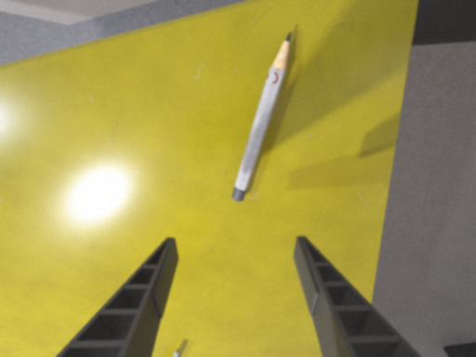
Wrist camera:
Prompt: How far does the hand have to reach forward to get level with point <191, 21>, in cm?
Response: Point <191, 21> is 4.8 cm ahead.

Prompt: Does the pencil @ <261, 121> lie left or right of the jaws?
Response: Easy: right.

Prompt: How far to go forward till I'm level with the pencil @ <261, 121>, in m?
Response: Around 0.041 m forward.

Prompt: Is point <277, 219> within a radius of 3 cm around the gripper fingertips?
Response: no

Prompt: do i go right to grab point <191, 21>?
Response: no

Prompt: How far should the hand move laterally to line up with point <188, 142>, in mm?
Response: Maybe 29 mm to the left.

